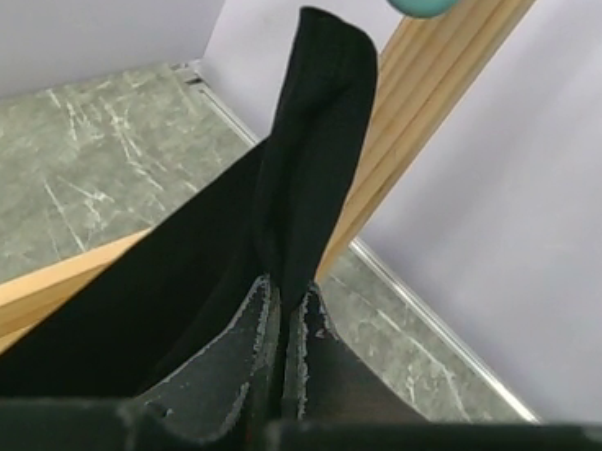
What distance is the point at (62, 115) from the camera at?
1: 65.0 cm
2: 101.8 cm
1

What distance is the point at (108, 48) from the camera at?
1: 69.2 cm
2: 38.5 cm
1

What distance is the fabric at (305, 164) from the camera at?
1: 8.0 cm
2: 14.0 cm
2

